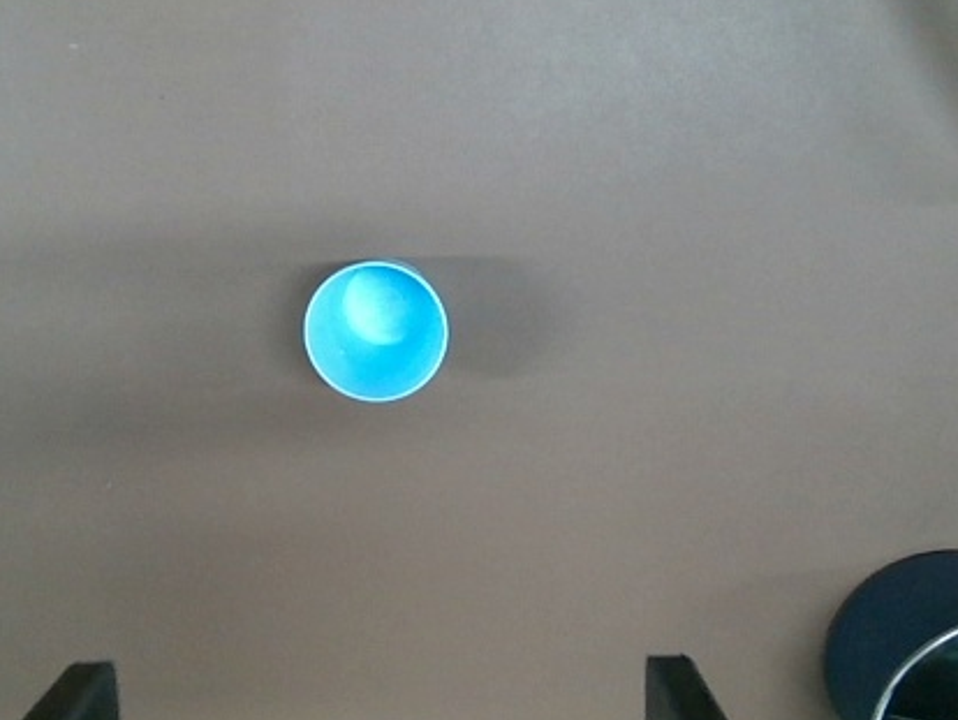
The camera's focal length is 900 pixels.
what's the forward distance to the blue cup at x=376, y=318 from the fingertips along the gripper's pointing direction
[cm] A rough figure will do.
40 cm
vertical distance from gripper axis to the blue cup at x=376, y=318 (gripper frame)? [cm] A rough figure will do.
up 3 cm
Which side of the fingers is the blue cup at x=376, y=318 on, and how far over? [cm] A rough figure will do.
left 3 cm
